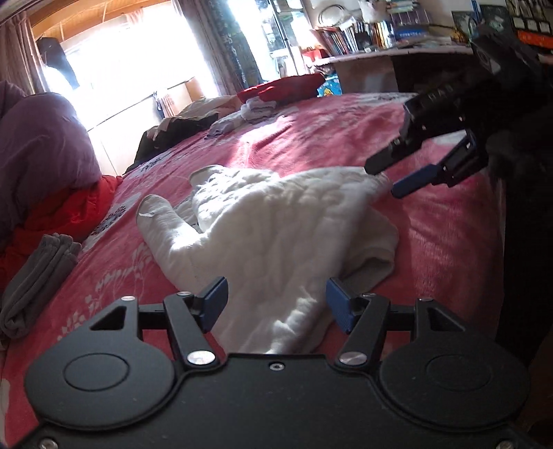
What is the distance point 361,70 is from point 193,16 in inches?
69.26

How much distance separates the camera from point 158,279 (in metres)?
0.275

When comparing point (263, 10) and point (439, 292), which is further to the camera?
point (263, 10)

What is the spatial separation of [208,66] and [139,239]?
2278 millimetres

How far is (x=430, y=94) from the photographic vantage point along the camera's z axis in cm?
13.0

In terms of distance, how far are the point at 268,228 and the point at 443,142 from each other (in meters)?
0.320

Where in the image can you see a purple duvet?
[37, 145]

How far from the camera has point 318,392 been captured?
0.049 meters

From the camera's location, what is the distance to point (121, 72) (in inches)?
102.48

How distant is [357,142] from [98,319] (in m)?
0.440

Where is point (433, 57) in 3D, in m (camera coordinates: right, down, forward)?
(0.805, -0.852, 0.935)

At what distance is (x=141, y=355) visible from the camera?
0.179ft

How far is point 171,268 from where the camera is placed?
0.789 ft

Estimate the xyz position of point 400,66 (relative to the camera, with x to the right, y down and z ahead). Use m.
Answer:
(0.626, -0.794, 1.023)

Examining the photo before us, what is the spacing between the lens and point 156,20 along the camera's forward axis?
2.506 metres

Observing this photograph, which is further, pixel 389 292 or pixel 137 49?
pixel 137 49

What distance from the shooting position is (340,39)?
147.6 centimetres

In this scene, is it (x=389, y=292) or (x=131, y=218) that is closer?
(x=389, y=292)
